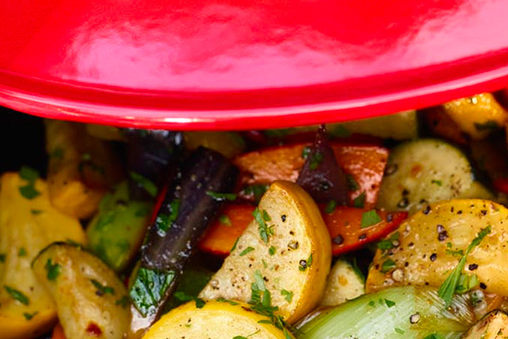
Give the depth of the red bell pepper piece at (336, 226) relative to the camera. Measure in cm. 42.4
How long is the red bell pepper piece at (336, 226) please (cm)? 5.5
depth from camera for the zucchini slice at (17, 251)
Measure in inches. 17.0
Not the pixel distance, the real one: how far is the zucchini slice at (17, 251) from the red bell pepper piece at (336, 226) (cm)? 8.7
